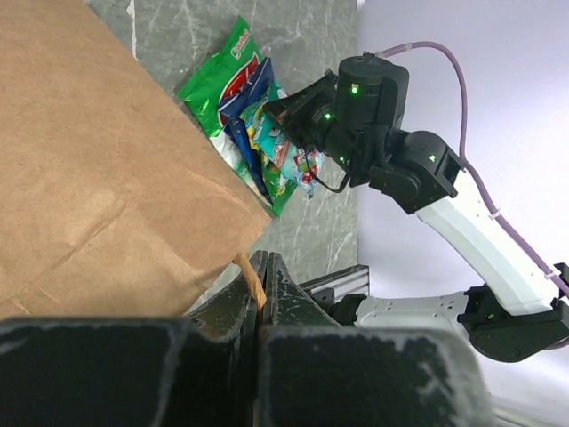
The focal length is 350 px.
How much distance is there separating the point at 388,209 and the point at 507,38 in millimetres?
449

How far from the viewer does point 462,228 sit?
0.381 m

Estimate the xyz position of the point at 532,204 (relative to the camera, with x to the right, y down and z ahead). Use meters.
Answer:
(0.515, -0.024, 0.713)

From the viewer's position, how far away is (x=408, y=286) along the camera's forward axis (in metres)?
0.897

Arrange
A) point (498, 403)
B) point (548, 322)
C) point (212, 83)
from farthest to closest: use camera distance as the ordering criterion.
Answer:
point (498, 403) → point (212, 83) → point (548, 322)

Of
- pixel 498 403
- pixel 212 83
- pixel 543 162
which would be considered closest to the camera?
pixel 212 83

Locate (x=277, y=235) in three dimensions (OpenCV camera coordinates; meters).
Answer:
(-0.011, 0.037, 0.663)

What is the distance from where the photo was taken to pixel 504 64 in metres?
0.730

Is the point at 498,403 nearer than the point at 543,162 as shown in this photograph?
No

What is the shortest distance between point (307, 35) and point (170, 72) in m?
0.362

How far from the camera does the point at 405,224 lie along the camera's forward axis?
887 mm

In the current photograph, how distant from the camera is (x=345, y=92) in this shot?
35.8cm

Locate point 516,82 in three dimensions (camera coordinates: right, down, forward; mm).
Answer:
(485, -279, 718)

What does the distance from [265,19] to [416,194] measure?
0.451 metres

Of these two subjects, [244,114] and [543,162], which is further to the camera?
[543,162]

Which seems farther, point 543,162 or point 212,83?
point 543,162

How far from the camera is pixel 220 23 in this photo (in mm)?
542

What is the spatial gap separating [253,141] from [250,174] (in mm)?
98

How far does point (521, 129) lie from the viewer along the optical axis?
0.716 metres

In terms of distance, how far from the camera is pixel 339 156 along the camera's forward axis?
16.01 inches

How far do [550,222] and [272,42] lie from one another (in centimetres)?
65.4

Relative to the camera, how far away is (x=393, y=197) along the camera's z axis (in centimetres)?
38.4

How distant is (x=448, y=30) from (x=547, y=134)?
32.2 cm
